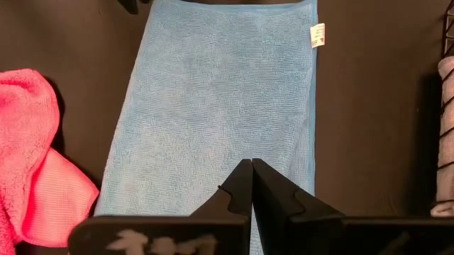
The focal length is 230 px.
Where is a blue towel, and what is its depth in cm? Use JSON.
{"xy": [218, 110], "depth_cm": 23.6}
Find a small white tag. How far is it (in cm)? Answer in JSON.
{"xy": [317, 29], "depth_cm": 25.3}
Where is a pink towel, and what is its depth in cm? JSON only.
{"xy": [47, 191], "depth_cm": 21.2}
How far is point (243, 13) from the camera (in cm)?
27.0
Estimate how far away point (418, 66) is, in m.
0.230
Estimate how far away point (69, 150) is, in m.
0.240
